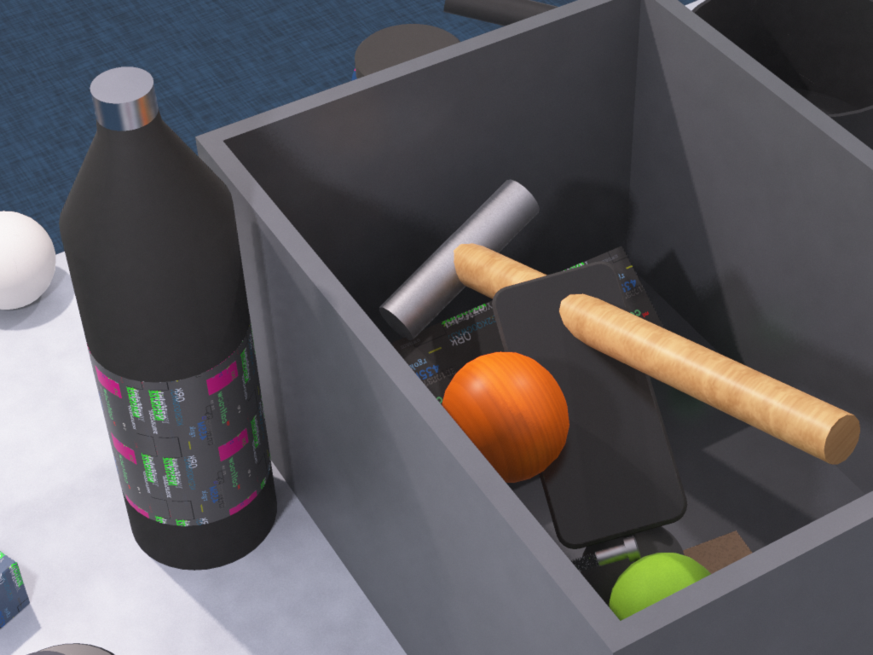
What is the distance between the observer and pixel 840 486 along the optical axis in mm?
1011

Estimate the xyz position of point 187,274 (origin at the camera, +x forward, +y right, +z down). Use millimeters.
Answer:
(835, -123, -26)

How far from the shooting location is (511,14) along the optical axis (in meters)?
1.199

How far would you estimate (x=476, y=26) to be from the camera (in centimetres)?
255.3

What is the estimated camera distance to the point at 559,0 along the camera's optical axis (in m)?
2.597

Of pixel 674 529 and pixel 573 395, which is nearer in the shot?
pixel 573 395

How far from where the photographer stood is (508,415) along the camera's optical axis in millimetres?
831

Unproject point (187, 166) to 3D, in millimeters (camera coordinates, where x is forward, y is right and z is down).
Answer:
(828, -122, -79)

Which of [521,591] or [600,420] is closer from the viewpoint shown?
[521,591]

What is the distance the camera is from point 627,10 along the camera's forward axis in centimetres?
102.0

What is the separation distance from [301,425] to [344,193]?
0.141 meters

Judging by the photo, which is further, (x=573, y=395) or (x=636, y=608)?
(x=573, y=395)

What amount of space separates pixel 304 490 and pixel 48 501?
0.160 meters

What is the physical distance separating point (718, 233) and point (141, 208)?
389 mm

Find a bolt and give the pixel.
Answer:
(610, 555)

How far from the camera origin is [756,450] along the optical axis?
1.034 meters

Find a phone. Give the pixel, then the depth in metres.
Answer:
(605, 412), 0.892 metres

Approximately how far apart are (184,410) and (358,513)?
110mm

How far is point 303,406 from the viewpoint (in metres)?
0.933
